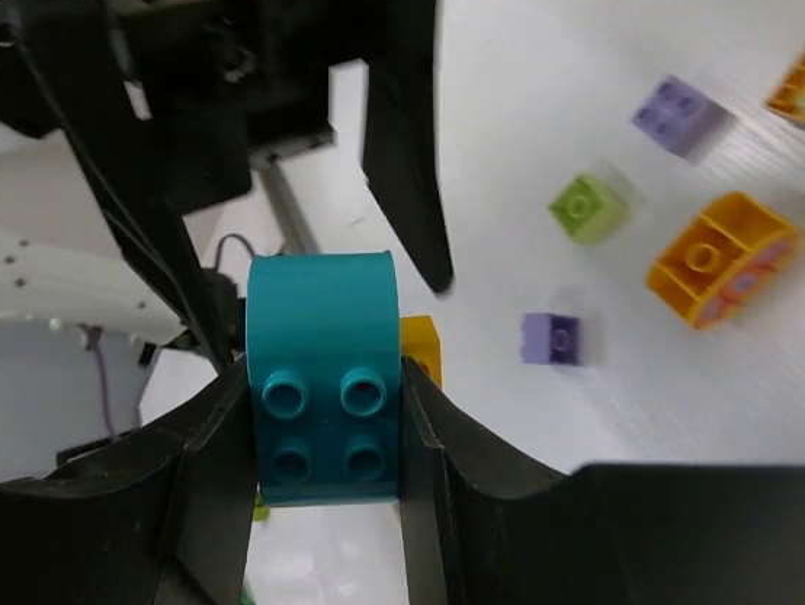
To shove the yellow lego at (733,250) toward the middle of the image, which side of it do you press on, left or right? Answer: right
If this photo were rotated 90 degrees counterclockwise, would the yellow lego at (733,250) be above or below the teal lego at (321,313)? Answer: above
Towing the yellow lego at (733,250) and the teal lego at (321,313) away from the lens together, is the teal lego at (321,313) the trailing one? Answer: yes
